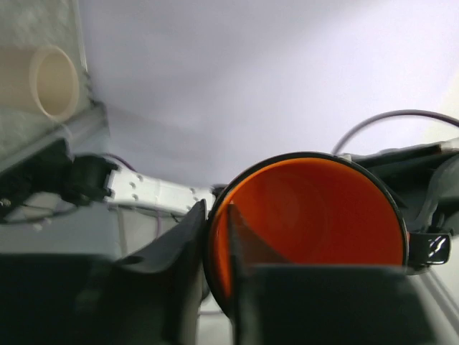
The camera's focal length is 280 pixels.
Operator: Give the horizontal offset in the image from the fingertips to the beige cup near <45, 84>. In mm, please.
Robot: The arm's lateral step to align the jaws with the beige cup near <45, 84> is 250 mm left.
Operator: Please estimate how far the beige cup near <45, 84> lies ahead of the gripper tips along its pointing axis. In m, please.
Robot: In the gripper's forward direction, the gap from the tips to the beige cup near <45, 84> measures 0.254 m.
